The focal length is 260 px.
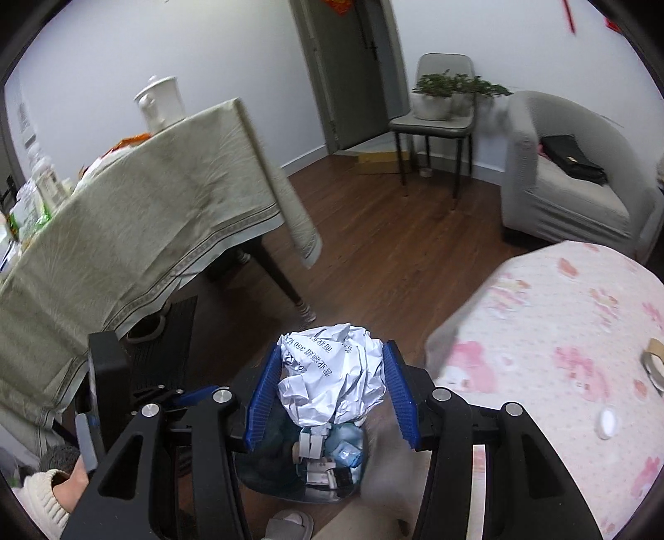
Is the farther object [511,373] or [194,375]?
[194,375]

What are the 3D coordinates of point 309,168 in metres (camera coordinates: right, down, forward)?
(-0.186, -0.936, 1.991)

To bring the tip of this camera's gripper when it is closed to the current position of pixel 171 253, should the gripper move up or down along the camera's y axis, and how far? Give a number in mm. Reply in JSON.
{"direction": "up", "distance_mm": 87}

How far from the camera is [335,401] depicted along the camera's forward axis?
0.094 m

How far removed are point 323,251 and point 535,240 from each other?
1.025m

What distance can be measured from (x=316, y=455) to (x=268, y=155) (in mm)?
695

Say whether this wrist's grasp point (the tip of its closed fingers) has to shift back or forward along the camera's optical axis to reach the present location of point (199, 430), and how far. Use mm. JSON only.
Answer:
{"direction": "back", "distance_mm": 73}

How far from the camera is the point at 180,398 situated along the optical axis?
211 mm

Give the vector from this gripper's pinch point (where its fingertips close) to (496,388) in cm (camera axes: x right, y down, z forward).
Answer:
(12.2, 4.4, 1.9)

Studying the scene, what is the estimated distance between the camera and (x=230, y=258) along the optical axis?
1.178 meters

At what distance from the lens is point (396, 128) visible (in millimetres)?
1093

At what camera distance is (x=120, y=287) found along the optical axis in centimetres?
35.8

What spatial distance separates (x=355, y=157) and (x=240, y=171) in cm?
180.0

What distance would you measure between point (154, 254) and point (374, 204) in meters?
1.171

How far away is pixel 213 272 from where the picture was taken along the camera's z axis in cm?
114.9

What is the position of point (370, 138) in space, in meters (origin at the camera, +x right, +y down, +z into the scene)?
(0.410, -1.480, 2.353)

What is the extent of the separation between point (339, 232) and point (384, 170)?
730 millimetres

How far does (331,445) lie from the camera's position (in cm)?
56.9

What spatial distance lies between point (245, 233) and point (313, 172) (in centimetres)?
158.4

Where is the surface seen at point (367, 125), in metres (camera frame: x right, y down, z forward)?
(0.367, -1.584, 2.247)

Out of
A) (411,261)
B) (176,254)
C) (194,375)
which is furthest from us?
(411,261)

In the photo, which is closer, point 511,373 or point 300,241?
point 511,373

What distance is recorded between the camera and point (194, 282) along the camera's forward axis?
1.210m

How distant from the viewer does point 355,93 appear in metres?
1.957

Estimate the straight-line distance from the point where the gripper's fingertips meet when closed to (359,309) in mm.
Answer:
765

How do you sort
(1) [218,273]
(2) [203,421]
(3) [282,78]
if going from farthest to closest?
(3) [282,78] → (1) [218,273] → (2) [203,421]

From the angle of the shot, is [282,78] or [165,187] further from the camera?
[282,78]
